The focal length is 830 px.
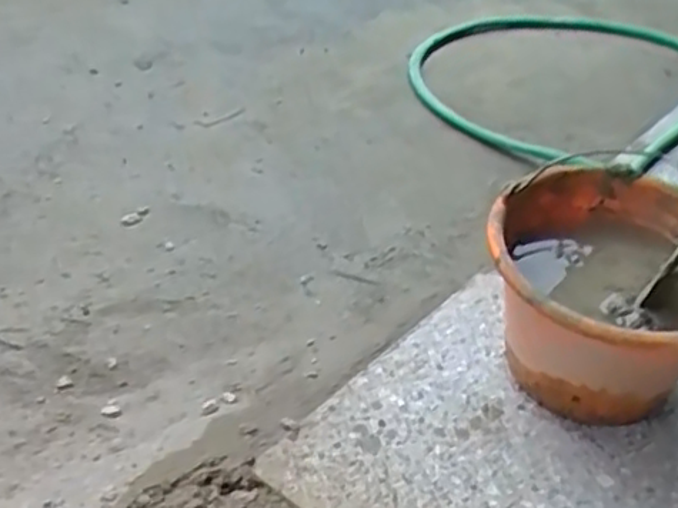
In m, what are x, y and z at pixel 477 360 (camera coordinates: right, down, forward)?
(0.139, 0.107, 0.830)

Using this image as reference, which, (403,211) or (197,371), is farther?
(403,211)

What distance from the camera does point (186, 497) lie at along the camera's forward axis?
690 mm

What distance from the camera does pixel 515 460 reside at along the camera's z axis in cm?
73.5

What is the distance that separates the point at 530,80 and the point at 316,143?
408 mm

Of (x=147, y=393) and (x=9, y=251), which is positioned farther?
(x=9, y=251)

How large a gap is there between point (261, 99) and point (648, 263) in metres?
0.694

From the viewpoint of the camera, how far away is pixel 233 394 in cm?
77.4

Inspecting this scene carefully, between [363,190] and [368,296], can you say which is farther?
[363,190]

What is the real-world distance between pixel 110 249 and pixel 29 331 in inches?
5.86

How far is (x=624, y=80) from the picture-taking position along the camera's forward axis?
1348 millimetres

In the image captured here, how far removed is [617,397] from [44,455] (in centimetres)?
49.8

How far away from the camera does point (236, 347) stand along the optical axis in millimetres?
829

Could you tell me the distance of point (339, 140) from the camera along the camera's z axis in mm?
1169

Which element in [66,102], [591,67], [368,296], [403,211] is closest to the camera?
[368,296]

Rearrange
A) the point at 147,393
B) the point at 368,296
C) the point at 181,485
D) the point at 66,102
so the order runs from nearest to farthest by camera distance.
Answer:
the point at 181,485 < the point at 147,393 < the point at 368,296 < the point at 66,102

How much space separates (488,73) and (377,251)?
0.539 meters

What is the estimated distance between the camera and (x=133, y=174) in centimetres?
109.1

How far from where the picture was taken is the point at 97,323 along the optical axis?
0.852m

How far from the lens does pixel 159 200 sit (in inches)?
41.12

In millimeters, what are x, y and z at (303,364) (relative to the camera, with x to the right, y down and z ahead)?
(-35, 108, 811)

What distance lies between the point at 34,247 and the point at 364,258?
37.7 centimetres

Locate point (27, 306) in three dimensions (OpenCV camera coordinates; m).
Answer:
(-0.320, 0.054, 0.868)
